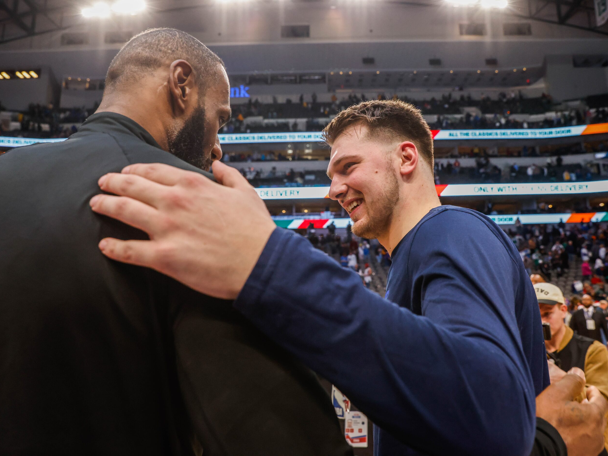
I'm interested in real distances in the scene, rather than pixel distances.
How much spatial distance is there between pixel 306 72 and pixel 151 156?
30014mm

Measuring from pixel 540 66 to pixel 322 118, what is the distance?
1579cm

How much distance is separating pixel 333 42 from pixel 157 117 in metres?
27.5

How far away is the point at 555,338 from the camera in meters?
3.31

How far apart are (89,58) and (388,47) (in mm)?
19793

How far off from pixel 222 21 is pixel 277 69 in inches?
194

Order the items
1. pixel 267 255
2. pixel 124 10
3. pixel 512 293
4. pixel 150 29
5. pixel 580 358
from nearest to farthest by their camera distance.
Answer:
pixel 267 255, pixel 512 293, pixel 150 29, pixel 580 358, pixel 124 10

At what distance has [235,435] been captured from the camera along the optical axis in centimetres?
66

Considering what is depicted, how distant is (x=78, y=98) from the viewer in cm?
2852

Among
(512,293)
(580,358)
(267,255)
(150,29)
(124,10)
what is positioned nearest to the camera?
(267,255)

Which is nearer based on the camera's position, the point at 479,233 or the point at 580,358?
the point at 479,233

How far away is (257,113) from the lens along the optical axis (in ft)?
92.2

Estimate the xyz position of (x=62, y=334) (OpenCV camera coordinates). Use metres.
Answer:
(-0.45, 0.20, 0.73)

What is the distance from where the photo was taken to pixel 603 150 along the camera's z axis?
24.4 m

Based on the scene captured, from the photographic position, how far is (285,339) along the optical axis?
2.12 ft

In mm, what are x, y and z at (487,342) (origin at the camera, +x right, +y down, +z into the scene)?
(326, 205, 724)

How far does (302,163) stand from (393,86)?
9.74 metres

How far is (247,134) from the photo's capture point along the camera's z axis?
2622cm

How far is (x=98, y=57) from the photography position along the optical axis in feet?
85.1

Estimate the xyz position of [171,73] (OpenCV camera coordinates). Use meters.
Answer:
(-0.39, -0.45, 1.16)

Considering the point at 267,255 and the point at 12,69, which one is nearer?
the point at 267,255

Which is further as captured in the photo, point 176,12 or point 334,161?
point 176,12

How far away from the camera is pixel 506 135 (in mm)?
25530
